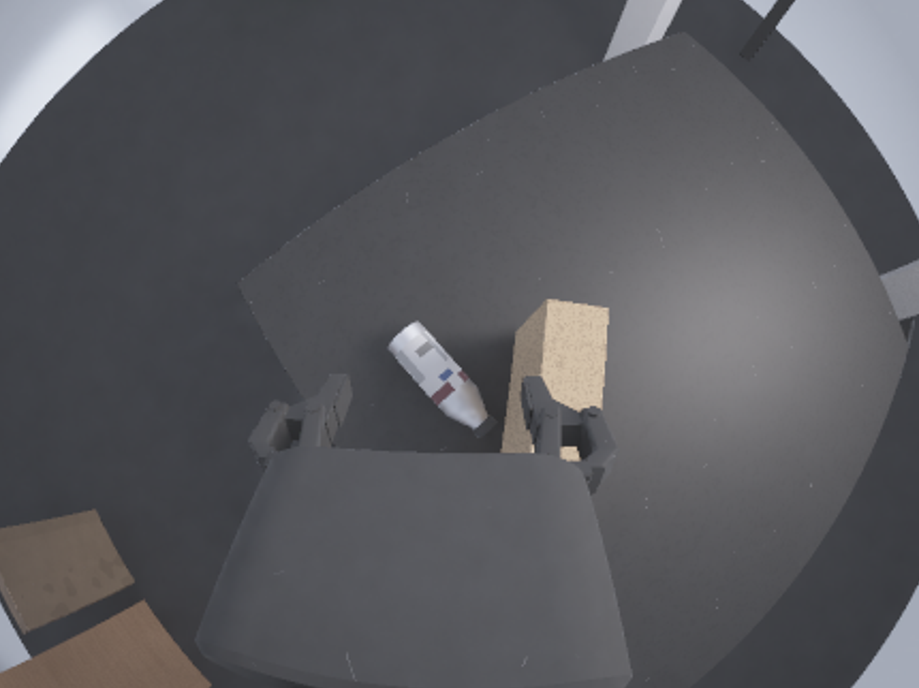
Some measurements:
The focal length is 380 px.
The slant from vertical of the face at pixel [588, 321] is 90 degrees.
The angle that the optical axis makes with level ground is 82 degrees.
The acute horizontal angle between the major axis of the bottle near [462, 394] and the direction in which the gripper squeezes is 48 degrees.
